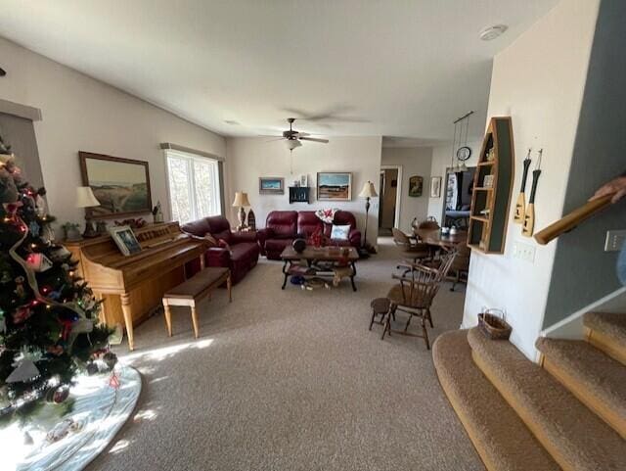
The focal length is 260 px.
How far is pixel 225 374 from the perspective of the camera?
2076 millimetres

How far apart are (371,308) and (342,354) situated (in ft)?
3.24

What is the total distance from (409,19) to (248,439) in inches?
111

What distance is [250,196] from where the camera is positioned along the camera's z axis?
610cm

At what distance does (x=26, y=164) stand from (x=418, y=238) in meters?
5.09

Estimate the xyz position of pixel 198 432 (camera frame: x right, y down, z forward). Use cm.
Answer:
(-71, 122, 159)

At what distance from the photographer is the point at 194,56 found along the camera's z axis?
7.18 feet

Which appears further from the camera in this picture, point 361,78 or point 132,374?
point 361,78

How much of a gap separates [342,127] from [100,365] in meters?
4.68

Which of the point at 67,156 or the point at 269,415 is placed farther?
the point at 67,156

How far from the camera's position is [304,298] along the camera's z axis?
3.49 metres

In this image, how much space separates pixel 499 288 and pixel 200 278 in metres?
2.93

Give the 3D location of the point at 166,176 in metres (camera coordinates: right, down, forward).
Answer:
(-2.24, -0.90, 3.94)

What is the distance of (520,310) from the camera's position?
1.76 metres

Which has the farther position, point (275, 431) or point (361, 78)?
point (361, 78)

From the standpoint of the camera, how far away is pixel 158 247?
3.01 metres

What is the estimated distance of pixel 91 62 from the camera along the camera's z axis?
2326 millimetres

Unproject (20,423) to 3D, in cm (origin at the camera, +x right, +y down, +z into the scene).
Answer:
(-155, 99, 136)

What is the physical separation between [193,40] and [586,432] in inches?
130

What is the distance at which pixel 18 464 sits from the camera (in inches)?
55.6

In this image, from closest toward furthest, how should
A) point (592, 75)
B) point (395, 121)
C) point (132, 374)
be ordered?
point (592, 75) → point (132, 374) → point (395, 121)

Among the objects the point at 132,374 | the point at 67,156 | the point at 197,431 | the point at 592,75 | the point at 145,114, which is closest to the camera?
the point at 592,75

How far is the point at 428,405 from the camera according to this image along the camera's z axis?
1.78 m
